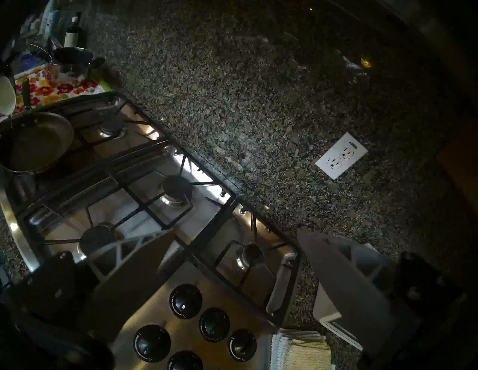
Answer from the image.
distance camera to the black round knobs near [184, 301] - 34cm
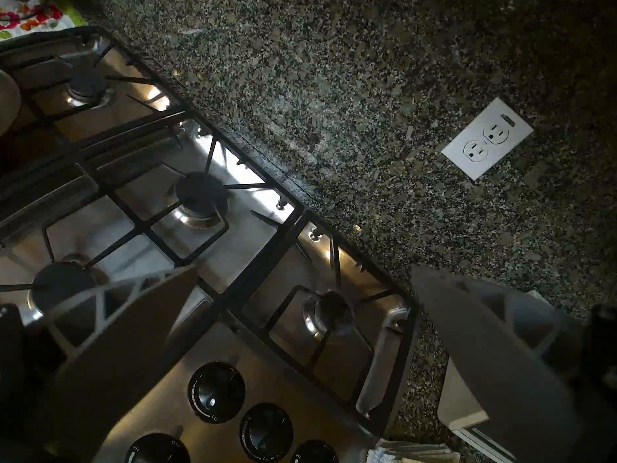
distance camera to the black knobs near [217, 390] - 34cm
